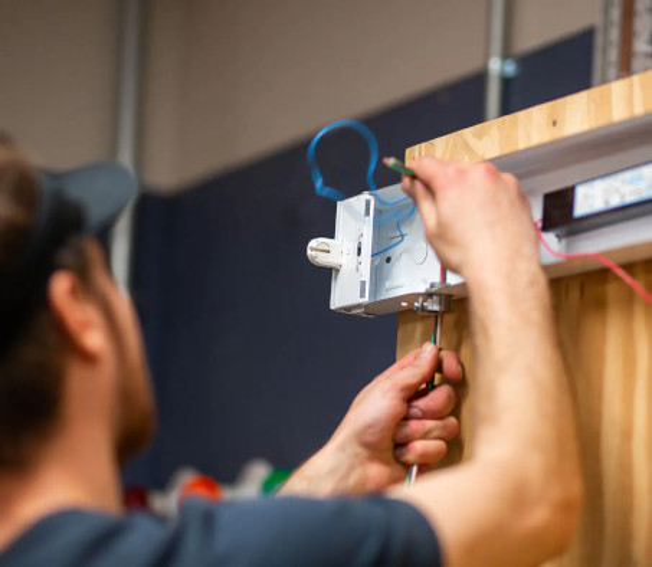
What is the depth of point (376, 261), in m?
1.49
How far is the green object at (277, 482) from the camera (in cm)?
301.4
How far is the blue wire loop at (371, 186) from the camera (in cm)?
148.2
